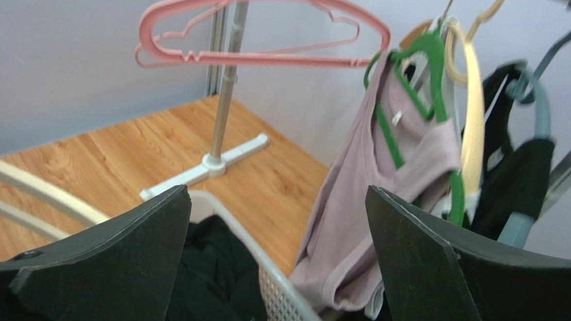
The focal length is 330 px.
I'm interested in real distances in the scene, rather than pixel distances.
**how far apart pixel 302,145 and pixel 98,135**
52.7 centimetres

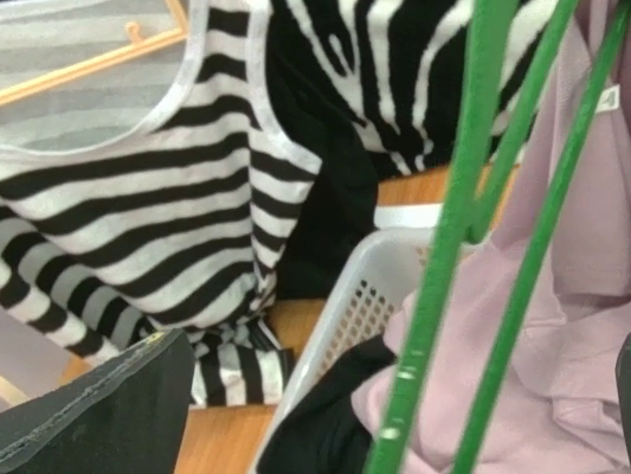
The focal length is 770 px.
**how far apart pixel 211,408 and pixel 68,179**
29.6 centimetres

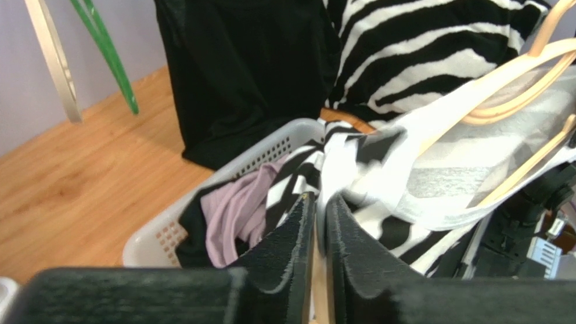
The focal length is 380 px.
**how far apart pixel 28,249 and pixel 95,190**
12.3 centimetres

